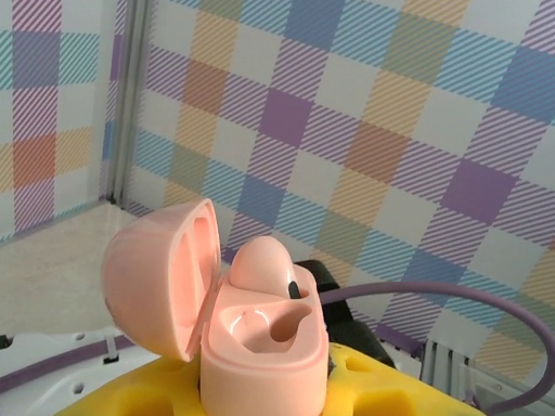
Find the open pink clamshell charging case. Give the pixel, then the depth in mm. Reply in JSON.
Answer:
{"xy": [262, 386], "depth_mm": 58}

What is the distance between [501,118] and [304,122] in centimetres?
31.6

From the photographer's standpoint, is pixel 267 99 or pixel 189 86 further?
pixel 189 86

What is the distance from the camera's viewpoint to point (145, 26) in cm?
82.0

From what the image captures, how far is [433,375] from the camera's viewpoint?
725 mm

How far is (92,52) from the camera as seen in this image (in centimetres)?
77.0

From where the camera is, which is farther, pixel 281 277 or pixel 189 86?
pixel 189 86

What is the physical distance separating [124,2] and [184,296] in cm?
87.3

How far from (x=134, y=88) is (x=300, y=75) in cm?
35.4

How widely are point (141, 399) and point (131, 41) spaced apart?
87.6cm

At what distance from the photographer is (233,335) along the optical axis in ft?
0.23

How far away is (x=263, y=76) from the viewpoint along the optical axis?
77.9cm

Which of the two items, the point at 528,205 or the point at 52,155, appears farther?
the point at 52,155

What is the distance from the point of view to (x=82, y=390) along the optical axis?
198 mm

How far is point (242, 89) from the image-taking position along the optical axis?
31.60 inches

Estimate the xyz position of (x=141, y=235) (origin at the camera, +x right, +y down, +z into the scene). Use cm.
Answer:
(-2.3, 0.5, 7.1)

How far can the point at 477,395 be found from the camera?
71.1 cm

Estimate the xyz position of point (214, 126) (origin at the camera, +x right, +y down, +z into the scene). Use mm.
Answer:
(-127, -164, 850)

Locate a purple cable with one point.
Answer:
(463, 291)
